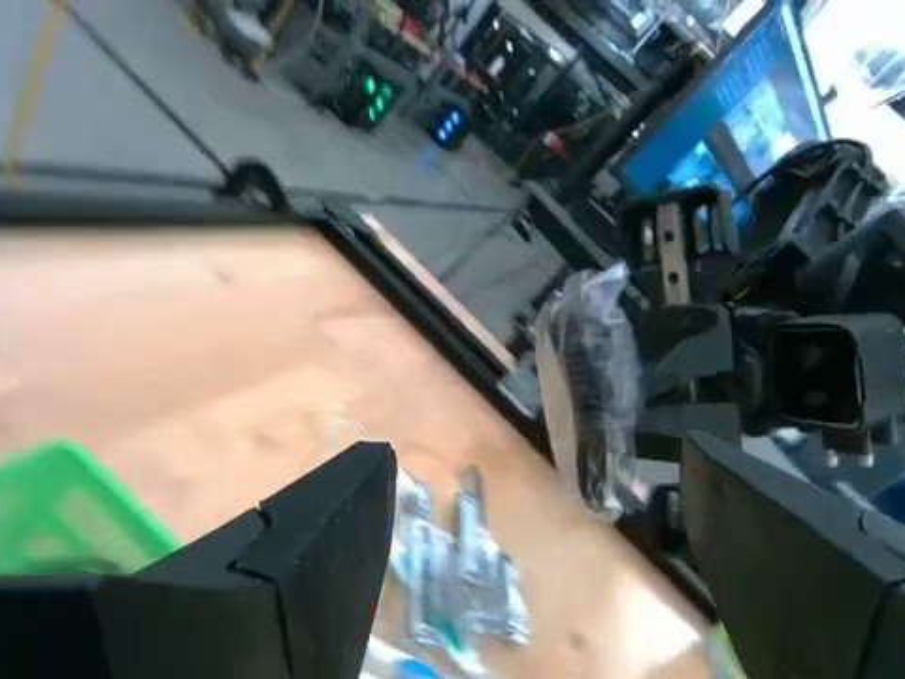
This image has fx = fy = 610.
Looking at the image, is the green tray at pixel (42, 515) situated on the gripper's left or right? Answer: Looks like left.
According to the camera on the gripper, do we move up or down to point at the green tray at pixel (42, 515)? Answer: Move the hand down.
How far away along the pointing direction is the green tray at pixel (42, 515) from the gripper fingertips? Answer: Around 101 millimetres to go.
